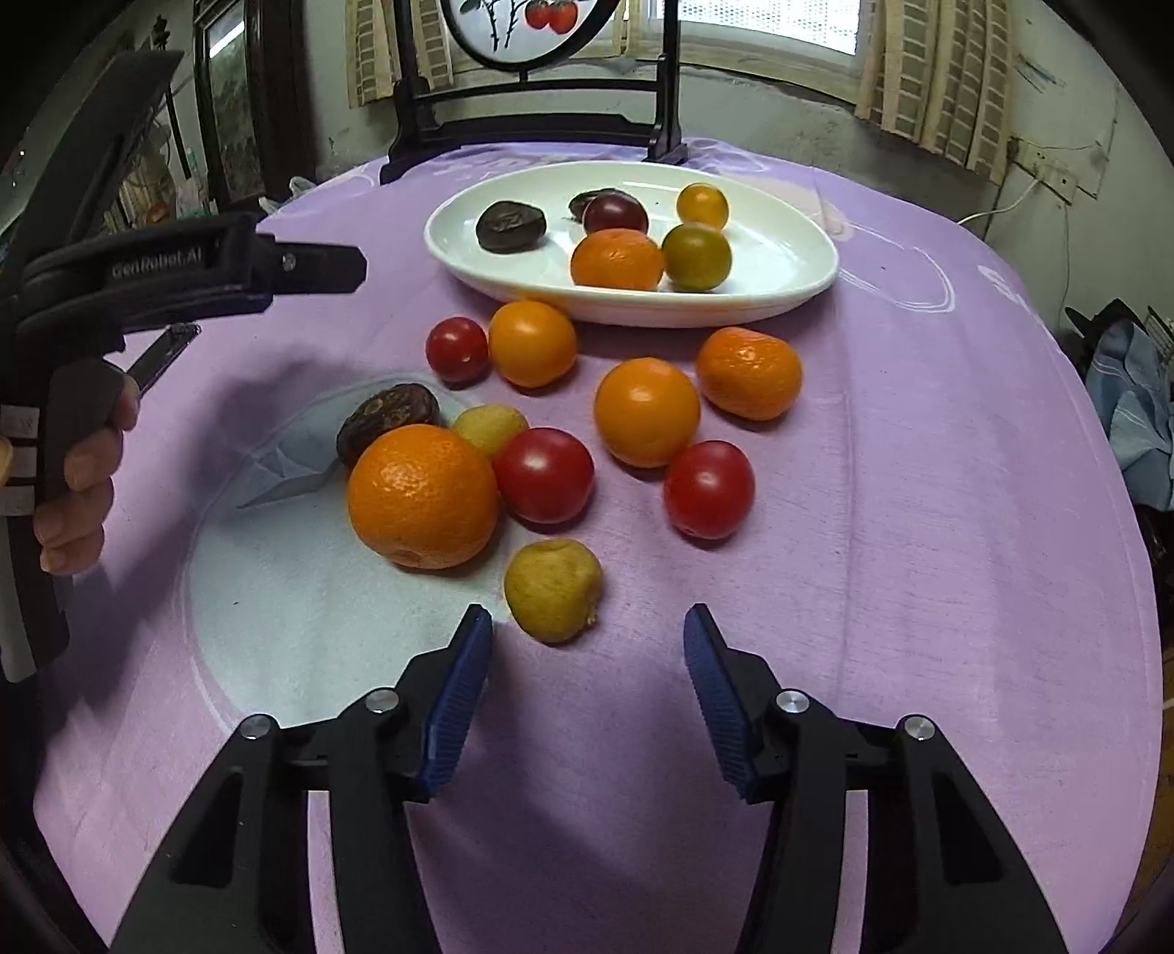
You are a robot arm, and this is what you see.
Between the yellow-green fruit near <552, 577> and the large orange near <422, 492>, the tinier object in reality is the yellow-green fruit.
The horizontal direction the dark stand near <422, 137> must move in the image to reach the cloth near <939, 551> is right.
the location of the dark stand near <422, 137> relative to the yellow-green fruit near <552, 577>, in camera left/right, up/down, forward/back: 8.5 inches left, 19.9 inches up and 12.5 inches forward
the large orange near <422, 492> is the destination; in depth from the camera, the dark stand near <422, 137> goes closer
In distance from the camera, the dark stand near <422, 137> compared with the cloth near <939, 551> is farther.
compared to the cloth near <939, 551>, the large orange near <422, 492> is more to the left in this shot.
Sliding the dark stand near <422, 137> over to the cloth near <939, 551> would move it in the image in this vertical direction: down.
Vertical direction of the large orange near <422, 492> from the dark stand near <422, 137> in the frame: down
